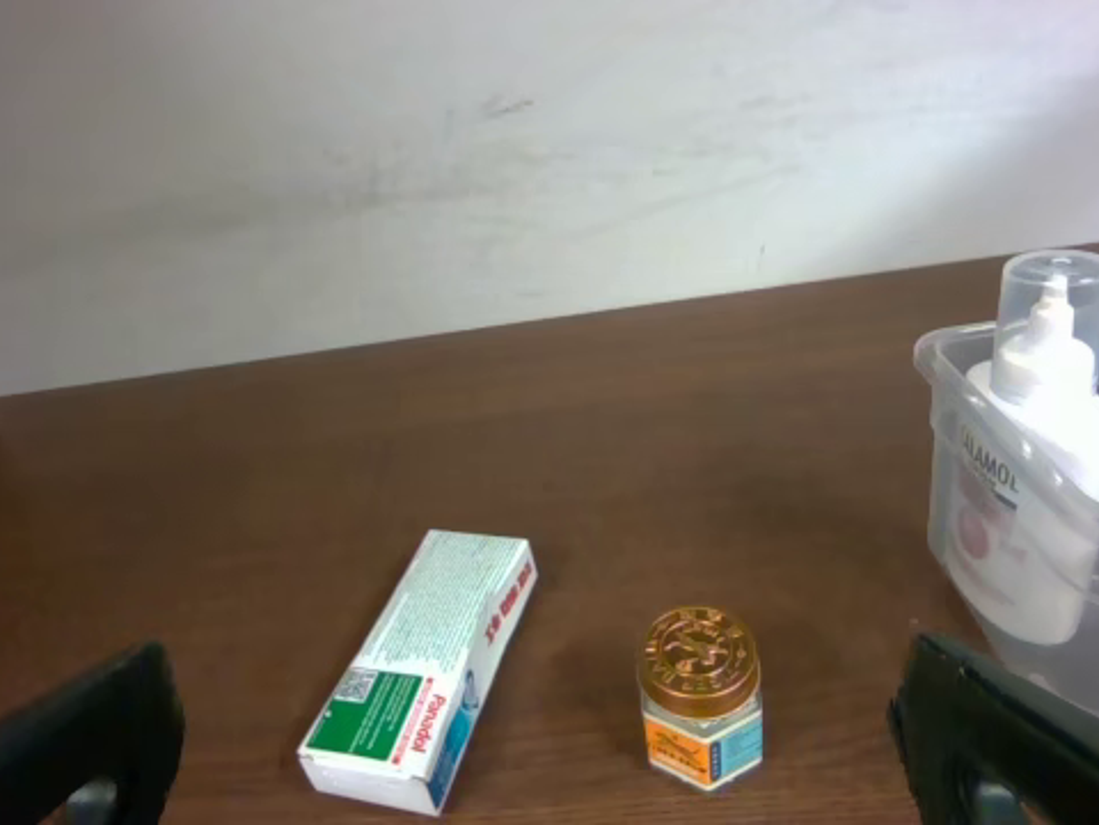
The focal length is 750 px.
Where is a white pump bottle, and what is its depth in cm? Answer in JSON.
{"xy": [1024, 560], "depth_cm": 25.0}
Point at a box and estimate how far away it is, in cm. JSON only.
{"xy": [383, 748], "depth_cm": 25.1}
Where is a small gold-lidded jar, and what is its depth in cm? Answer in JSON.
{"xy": [697, 654], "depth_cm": 24.0}
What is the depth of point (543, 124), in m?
0.554
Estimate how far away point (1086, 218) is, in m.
0.579
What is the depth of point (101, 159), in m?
0.571
